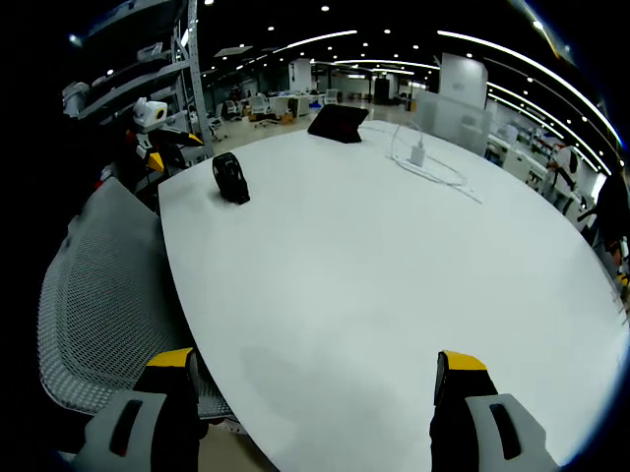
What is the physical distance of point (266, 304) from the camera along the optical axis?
213mm

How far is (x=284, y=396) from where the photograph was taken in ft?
0.48

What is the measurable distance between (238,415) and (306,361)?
84 millimetres

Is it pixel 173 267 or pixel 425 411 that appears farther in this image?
pixel 173 267

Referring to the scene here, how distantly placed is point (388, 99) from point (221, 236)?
584.0 centimetres

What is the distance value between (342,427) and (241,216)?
0.31 meters

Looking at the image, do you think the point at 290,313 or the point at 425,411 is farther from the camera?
the point at 290,313

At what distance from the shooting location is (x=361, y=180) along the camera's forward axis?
0.38 meters

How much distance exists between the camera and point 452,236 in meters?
0.27

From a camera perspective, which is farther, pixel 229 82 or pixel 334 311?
pixel 229 82

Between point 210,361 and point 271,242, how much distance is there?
170mm

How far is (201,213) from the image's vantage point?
1.105 feet

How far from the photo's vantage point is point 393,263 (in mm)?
245

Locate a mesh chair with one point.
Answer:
[99, 286]

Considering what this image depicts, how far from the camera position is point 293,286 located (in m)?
0.23

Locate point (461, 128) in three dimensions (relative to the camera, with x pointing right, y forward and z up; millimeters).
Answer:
(782, 784, 661)

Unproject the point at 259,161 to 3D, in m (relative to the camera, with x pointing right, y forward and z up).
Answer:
(-0.144, 0.475, 0.221)

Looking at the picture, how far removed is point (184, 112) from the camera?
40.71 inches
